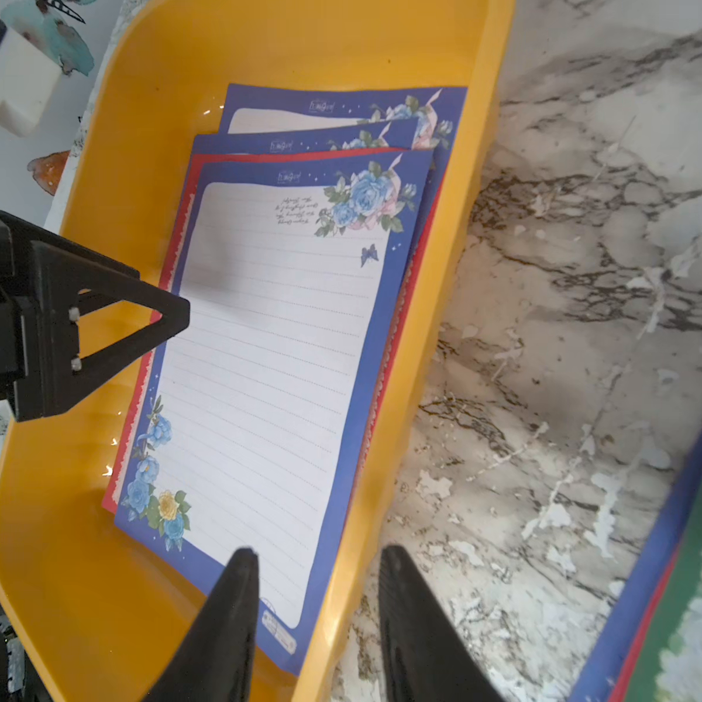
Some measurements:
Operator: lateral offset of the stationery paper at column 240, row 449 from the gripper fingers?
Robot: From here, 1.6 in to the left.
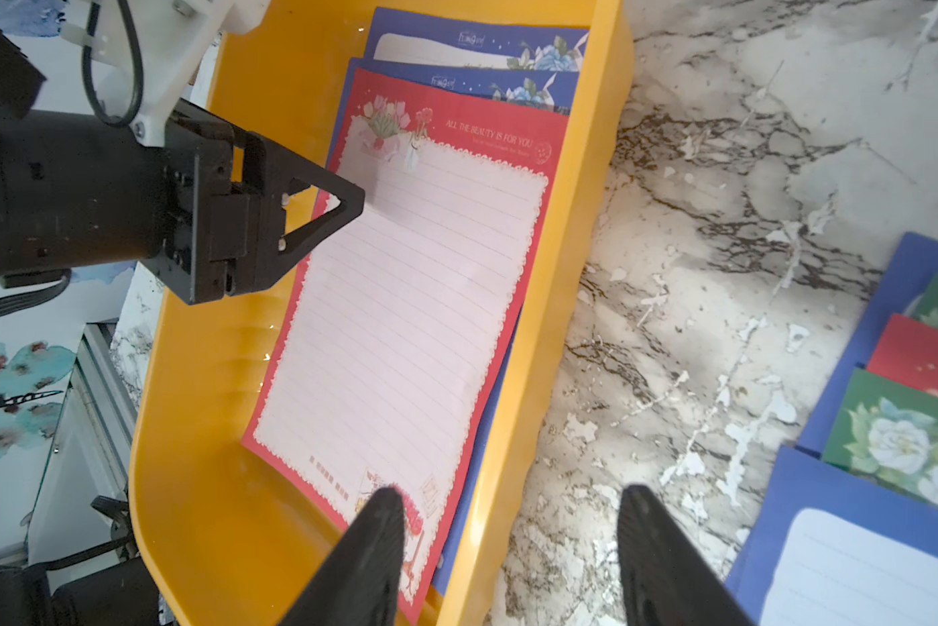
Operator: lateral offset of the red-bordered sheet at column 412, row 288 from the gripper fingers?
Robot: From here, 2.0 in to the left.
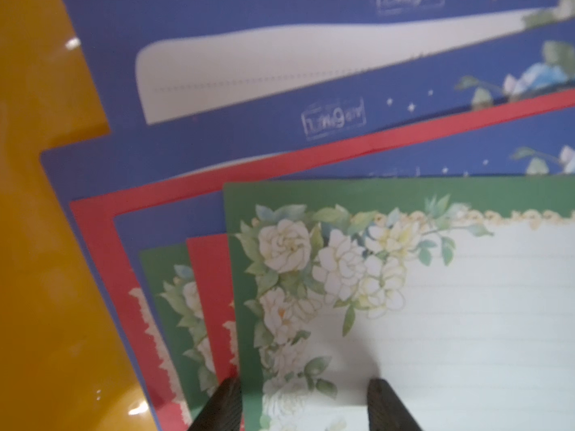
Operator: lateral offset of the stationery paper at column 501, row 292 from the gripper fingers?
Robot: From here, 2.4 in to the right.
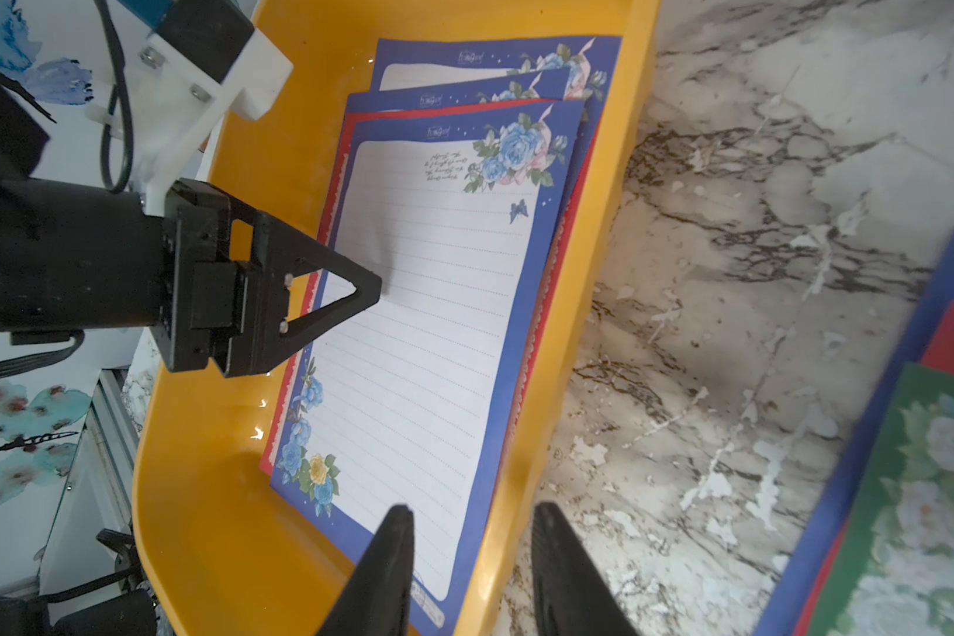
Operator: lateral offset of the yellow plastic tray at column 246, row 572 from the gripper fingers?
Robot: From here, 5.1 in to the left.
